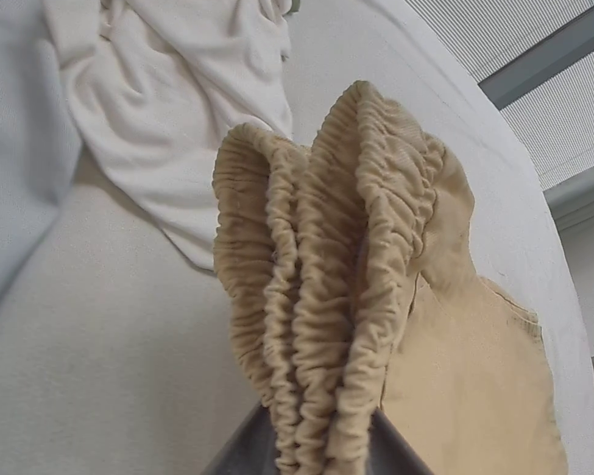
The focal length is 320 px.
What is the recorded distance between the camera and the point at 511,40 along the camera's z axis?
1.00 m

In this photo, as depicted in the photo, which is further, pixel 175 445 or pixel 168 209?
pixel 168 209

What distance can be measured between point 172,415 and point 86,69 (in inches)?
5.52

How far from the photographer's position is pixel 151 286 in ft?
0.39

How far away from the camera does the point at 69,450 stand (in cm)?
7.9

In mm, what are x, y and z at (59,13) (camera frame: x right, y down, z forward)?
(-96, -88, 90)

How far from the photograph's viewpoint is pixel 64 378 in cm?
8.8

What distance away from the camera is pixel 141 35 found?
122mm

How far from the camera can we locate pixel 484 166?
49.8cm

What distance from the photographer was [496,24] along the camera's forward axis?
960 mm

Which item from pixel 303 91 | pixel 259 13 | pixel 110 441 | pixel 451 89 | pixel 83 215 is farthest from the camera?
pixel 451 89

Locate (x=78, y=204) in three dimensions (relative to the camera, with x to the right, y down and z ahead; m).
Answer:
(-0.087, -0.013, 0.111)

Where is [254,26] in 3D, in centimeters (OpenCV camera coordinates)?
(-2.6, -12.4, 16.2)

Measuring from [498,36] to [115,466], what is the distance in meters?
1.56

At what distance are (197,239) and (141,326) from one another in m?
0.04

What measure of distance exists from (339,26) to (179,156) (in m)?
0.31

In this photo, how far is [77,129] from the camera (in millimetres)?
104

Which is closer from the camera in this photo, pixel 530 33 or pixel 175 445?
pixel 175 445

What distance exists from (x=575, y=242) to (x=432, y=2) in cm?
157.6

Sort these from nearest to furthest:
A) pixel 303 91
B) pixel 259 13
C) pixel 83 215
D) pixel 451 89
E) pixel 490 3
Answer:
pixel 83 215, pixel 259 13, pixel 303 91, pixel 451 89, pixel 490 3

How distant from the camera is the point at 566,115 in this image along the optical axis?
1.11 metres

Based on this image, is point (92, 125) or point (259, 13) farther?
point (259, 13)

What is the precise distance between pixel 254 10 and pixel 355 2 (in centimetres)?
36.7
